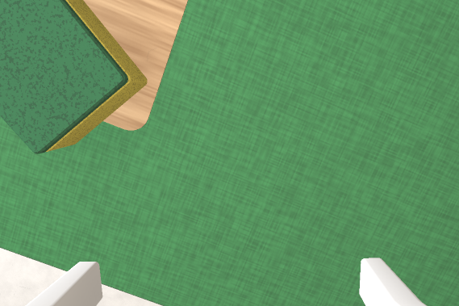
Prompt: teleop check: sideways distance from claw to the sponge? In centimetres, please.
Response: 8.5 left

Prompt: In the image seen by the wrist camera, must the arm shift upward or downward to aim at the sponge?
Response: up

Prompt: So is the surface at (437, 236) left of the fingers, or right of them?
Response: right

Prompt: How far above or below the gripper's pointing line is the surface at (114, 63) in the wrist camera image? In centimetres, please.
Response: 7.9 up

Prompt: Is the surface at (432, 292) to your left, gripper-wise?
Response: no

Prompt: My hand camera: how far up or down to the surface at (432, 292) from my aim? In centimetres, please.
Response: 6.3 down

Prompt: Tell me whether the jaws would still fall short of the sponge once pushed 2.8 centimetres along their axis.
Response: yes

